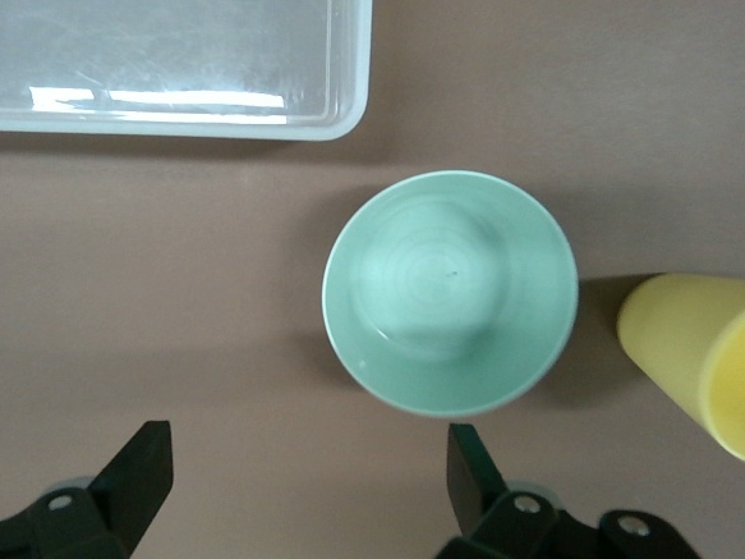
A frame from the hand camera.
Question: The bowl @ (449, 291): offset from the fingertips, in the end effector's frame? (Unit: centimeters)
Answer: 7.2 cm right, 3.8 cm up, 12.2 cm forward

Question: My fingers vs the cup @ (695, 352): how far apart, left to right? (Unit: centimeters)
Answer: 16.3 cm right

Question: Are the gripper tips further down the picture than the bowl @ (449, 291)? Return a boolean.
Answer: true

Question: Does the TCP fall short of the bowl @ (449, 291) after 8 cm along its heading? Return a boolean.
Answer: true

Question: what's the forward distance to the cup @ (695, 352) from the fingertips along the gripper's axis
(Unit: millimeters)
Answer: approx. 49 mm

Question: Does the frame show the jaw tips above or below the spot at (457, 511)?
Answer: above

